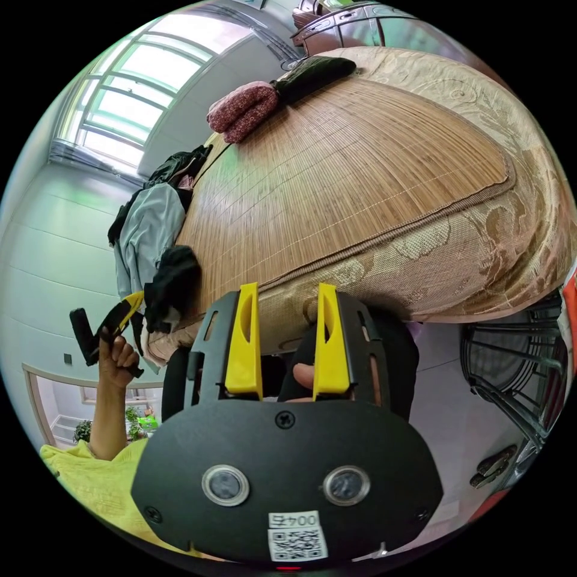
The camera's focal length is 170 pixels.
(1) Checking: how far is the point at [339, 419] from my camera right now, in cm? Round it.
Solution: Somewhere near 4 cm.
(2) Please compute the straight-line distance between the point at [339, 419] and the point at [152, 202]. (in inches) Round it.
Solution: approx 49 in
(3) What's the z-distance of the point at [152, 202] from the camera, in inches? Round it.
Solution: The depth is 29 in.
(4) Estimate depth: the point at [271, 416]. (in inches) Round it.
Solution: 2 in or so.
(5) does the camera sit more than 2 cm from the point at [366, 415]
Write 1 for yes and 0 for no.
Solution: 1
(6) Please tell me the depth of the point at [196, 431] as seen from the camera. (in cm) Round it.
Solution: The depth is 4 cm.
